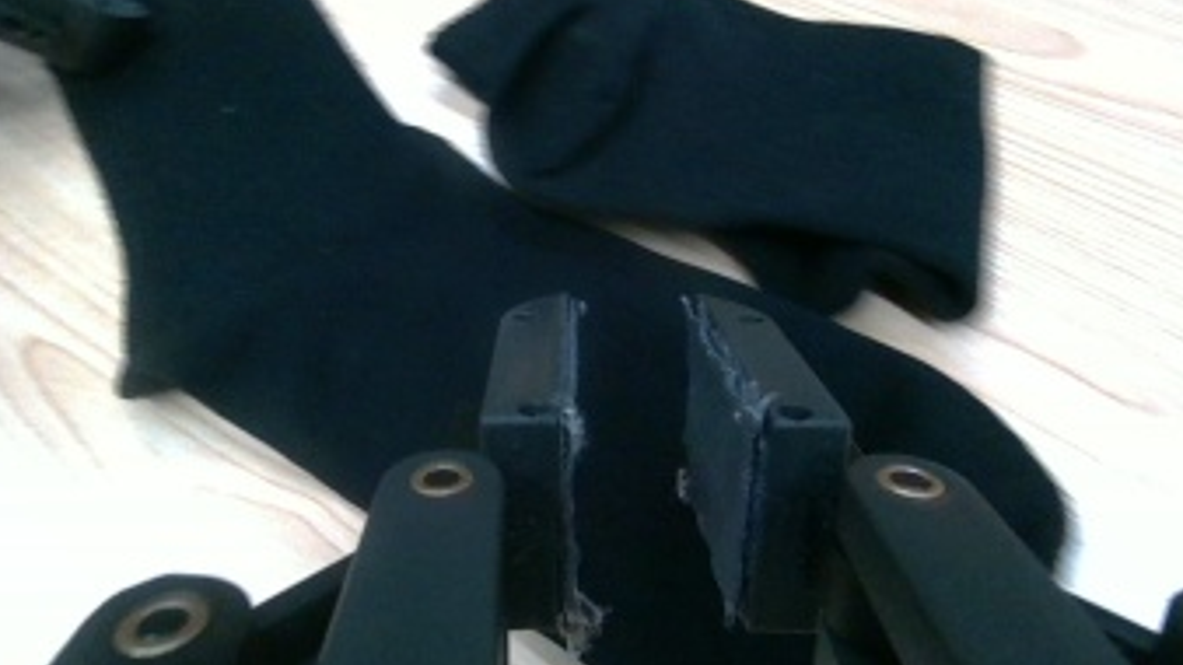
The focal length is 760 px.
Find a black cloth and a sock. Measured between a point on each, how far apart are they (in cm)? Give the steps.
Black cloth: at (330, 250), depth ~ 17.7 cm
Sock: at (729, 120), depth ~ 18.6 cm
Difference across the image ~ 10.1 cm
Depth difference = 18.6 - 17.7 = 0.9 cm
Total distance = sqrt(difference across the image**2 + depth difference**2) = sqrt(10.1**2 + 0.9**2) = 10.1 cm
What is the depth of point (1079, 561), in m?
0.14
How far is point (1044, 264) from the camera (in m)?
0.17
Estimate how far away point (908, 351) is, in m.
0.16
